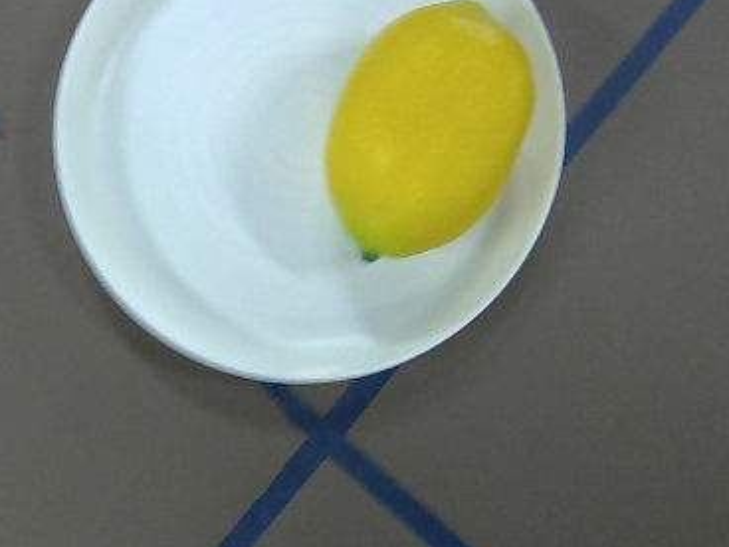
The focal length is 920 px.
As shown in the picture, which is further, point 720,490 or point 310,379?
point 720,490

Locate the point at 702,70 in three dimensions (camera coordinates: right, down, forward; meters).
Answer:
(0.124, -0.076, 0.352)

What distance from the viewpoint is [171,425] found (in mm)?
315

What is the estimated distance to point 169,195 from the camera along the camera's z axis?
322 millimetres

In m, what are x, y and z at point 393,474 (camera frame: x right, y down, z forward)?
(0.009, 0.069, 0.324)

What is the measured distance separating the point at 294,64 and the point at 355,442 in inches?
5.36

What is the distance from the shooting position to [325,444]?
32.1 cm

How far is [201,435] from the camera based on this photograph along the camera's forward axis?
12.44 inches

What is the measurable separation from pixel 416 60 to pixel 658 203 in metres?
0.103

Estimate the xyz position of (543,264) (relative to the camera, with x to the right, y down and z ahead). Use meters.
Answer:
(0.064, -0.003, 0.338)

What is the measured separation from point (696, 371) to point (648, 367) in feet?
0.057

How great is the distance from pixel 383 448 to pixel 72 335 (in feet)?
0.377

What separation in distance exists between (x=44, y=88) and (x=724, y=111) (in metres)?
0.249

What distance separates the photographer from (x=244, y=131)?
0.327 meters

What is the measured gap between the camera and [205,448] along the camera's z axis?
315mm

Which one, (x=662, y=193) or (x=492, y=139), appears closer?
(x=492, y=139)

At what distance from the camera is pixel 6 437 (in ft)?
1.011

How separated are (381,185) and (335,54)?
0.054m

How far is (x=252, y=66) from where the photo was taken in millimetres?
328

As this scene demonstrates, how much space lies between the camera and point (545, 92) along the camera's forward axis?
1.093ft
